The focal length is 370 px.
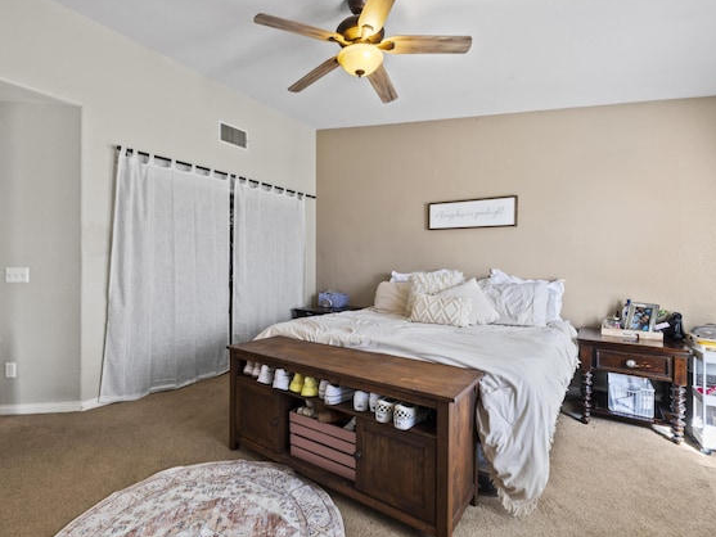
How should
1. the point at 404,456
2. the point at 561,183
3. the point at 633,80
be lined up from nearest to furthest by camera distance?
the point at 404,456, the point at 633,80, the point at 561,183

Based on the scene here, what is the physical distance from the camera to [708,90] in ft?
9.78

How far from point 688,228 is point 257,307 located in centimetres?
389

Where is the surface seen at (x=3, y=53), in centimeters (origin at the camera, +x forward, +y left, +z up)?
(226, 228, 138)

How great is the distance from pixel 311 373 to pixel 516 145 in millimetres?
3044

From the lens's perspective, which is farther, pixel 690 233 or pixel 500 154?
pixel 500 154

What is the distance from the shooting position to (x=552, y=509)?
1.78 meters

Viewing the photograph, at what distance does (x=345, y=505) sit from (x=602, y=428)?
2046 millimetres

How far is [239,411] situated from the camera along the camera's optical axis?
2.20 meters

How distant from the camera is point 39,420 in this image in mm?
2491

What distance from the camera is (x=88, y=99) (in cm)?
267

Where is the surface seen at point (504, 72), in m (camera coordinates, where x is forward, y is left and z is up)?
(2.99, -1.15, 1.55)

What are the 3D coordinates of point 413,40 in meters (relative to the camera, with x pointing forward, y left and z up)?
(2.16, -0.31, 1.32)

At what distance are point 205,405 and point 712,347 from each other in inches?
141

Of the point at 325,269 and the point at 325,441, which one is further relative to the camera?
the point at 325,269

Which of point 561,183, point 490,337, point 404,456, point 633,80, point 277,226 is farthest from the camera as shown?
point 277,226

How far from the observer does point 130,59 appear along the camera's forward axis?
9.47ft

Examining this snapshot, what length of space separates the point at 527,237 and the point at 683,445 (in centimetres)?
188

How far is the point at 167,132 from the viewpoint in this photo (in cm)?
316

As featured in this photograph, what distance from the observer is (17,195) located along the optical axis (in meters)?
2.56

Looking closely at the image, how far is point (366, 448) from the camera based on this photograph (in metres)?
1.66

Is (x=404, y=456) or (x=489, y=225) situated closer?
(x=404, y=456)

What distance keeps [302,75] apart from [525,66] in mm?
1812
